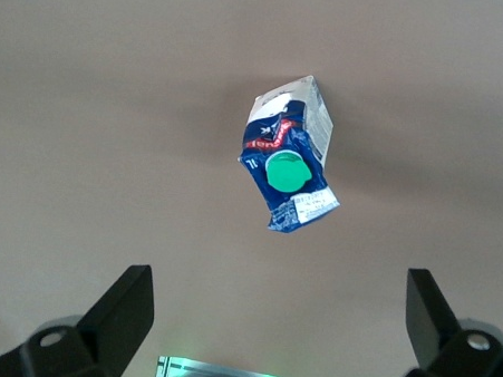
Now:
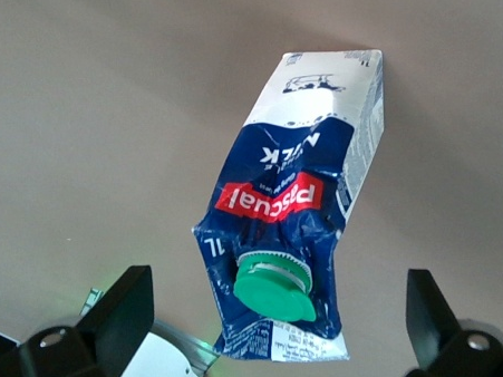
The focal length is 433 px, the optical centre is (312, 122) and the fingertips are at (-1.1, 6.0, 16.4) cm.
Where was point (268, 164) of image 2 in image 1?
[266, 132]
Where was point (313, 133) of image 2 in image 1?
[284, 109]
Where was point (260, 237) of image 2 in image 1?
[273, 151]
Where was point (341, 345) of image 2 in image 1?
[331, 193]
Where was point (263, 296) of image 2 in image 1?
[282, 173]
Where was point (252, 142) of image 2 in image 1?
[254, 127]
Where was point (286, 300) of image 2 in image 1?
[294, 170]
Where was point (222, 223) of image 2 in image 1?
[252, 151]
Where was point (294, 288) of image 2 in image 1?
[296, 159]
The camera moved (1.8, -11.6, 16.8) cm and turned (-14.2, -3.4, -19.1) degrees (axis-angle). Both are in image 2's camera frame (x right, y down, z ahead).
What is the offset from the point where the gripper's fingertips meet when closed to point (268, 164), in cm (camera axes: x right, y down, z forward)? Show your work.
Match in image 1: (266, 132)
Lens distortion: small
With the camera's turn undone = (266, 132) rotated by (14.2, 3.4, 19.1) degrees = (308, 13)
Parallax in y = 13 − 164 = -151 px
Pixels from centre = 13 − 122 = -109 px
Depth = (focal length × move down − pixels from centre × move ahead) ÷ parallax = (433 × (-11.6) − (-109) × 16.8) ÷ (-151) = (-5022.8 − (-1831.2)) ÷ (-151) = -3191.6 ÷ (-151) = 21.1 cm
Right of the camera = (x − centre x) × depth ÷ focal length = (268 − 312) × 21.1 ÷ 433 = -2.1 cm
Down from the camera = (y − centre y) × depth ÷ focal length = (164 − 122) × 21.1 ÷ 433 = 2.0 cm
Offset = (right, down, depth) − fingertips = (-2.1, 2.0, 21.1) − (-1.1, 6.0, 16.4) = (-1.0, -4.0, 4.7) cm
Between the fingers? no
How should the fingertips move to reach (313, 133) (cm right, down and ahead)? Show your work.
Match in image 1: (284, 109)
Lens distortion: small
With the camera's turn undone = (284, 109) rotated by (14.2, 3.4, 19.1) degrees = (333, -4)
Parallax in y = -4 − 133 = -137 px
Pixels from centre = -4 − 122 = -126 px
Depth = (focal length × move down − pixels from centre × move ahead) ÷ parallax = (433 × (-11.6) − (-126) × 16.8) ÷ (-137) = (-5022.8 − (-2116.8)) ÷ (-137) = -2906 ÷ (-137) = 21.2 cm
Right of the camera = (x − centre x) × depth ÷ focal length = (313 − 312) × 21.2 ÷ 433 = 0.0 cm
Down from the camera = (y − centre y) × depth ÷ focal length = (133 − 122) × 21.2 ÷ 433 = 0.5 cm
Offset = (right, down, depth) − fingertips = (0.0, 0.5, 21.2) − (-1.1, 6.0, 16.4) = (1.1, -5.5, 4.8) cm
Between the fingers? no
